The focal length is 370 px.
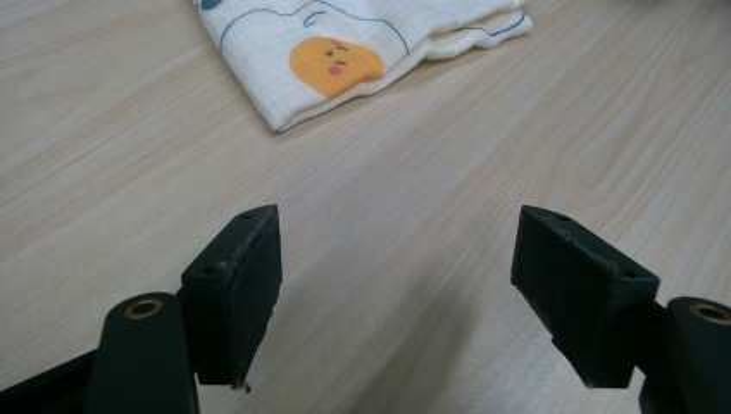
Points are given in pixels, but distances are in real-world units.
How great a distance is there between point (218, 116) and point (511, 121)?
0.393 ft

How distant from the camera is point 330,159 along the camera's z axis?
140mm

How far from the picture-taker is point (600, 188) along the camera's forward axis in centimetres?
14.6

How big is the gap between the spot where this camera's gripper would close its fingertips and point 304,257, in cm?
3.3

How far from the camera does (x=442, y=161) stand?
5.71 inches

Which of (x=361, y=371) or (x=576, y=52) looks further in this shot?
(x=576, y=52)

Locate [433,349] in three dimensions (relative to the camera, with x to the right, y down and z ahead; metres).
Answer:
(0.021, 0.043, 0.113)

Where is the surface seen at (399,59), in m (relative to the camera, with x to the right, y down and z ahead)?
(0.015, -0.061, 0.154)

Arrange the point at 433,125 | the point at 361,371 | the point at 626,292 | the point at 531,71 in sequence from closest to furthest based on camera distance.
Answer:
the point at 626,292 → the point at 361,371 → the point at 433,125 → the point at 531,71

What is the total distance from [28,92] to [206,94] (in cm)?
6.6

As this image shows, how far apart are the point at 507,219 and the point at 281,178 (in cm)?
8.3

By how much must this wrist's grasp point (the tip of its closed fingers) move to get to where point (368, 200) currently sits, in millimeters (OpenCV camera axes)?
(-9, -9, 21)

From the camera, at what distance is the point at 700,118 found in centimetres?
16.9

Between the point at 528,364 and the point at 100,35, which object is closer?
the point at 528,364

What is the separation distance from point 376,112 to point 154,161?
86 millimetres

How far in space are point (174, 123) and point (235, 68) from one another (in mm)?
32

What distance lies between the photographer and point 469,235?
131 millimetres

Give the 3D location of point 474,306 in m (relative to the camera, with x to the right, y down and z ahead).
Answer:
(0.036, 0.032, 0.120)

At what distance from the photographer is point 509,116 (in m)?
0.159

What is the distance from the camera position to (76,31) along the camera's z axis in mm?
159

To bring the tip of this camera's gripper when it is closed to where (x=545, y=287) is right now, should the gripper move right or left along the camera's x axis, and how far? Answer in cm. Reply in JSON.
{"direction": "right", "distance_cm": 3.1}

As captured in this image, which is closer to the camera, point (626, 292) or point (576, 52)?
point (626, 292)

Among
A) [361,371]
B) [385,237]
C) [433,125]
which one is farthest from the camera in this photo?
[433,125]

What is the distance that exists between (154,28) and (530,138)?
0.558 feet

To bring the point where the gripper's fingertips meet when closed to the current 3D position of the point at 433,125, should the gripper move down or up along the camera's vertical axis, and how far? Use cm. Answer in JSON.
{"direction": "up", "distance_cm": 4.0}

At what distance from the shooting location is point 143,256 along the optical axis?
0.117 meters

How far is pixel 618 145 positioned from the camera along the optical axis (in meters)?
0.157
